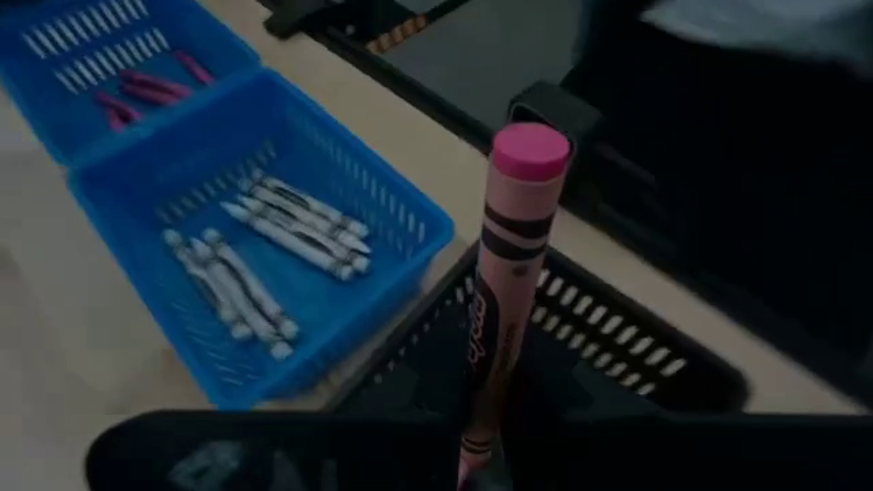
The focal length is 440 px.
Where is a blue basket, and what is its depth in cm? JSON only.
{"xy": [262, 122], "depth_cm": 25.5}
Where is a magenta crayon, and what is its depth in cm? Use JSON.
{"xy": [532, 149], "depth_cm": 5.5}
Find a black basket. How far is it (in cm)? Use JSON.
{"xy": [592, 329], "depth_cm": 19.0}
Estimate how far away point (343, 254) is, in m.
0.23
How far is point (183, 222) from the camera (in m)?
0.25
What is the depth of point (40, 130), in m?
0.22
